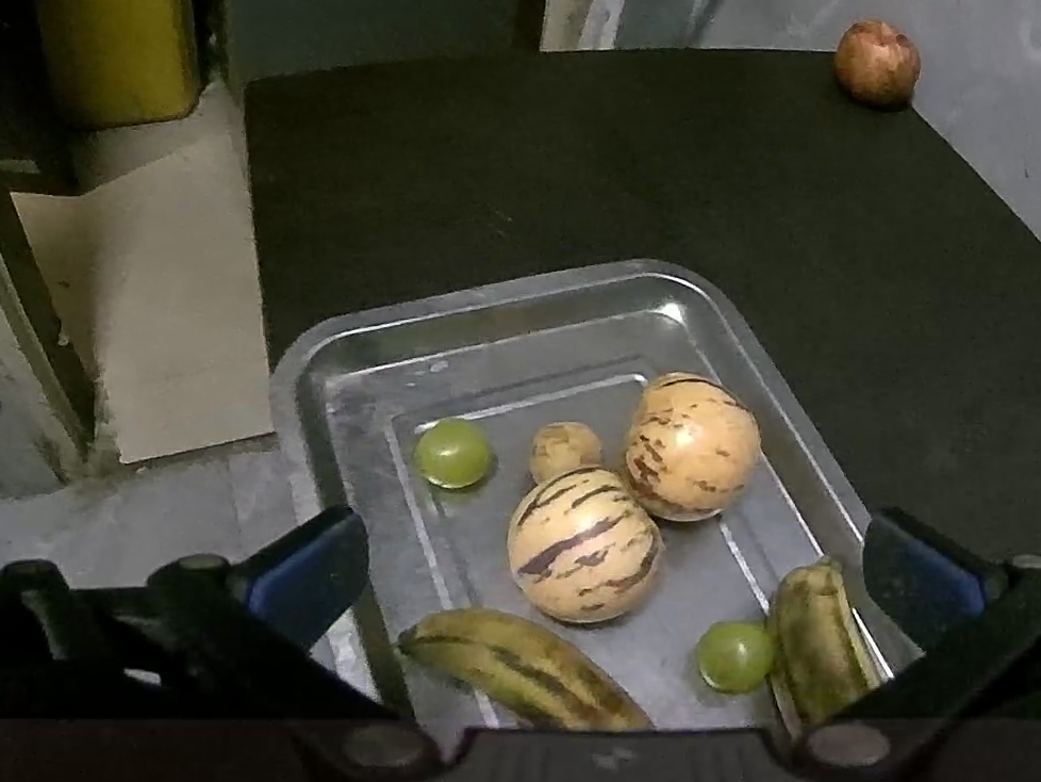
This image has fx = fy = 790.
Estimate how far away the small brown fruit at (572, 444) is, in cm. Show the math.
Actual size ≈ 2.6 cm
Endpoints: (529, 459), (598, 436)
Size in the image = √((598 − 529)² + (459 − 436)²) = 73 px
Distance from the camera = focal length × actual size / size in the image = 790 × 2.6 / 73 = 28.1 cm
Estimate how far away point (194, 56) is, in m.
1.443
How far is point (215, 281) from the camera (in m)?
1.232
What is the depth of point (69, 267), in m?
1.176
